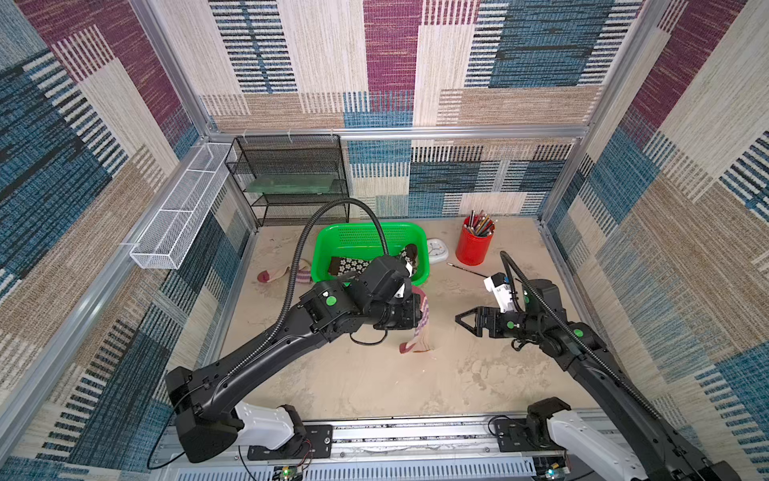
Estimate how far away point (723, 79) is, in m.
0.589
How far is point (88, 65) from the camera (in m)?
0.581
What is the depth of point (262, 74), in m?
0.826
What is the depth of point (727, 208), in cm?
59.0
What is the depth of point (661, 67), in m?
0.724
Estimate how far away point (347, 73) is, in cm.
82.7
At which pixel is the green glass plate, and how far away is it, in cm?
(257, 183), 102.8 cm
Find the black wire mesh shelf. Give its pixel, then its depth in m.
(286, 180), 1.081 m
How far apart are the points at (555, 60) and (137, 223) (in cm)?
111.8
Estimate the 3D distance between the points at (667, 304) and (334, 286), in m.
0.796
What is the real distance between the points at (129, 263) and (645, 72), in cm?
128.7
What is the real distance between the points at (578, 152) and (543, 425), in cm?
83.9
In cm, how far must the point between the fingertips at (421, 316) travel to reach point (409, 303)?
10.6
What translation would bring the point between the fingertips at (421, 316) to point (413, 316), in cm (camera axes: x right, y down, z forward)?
-2.8, -2.2, -10.2
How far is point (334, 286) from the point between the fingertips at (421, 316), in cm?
26.7
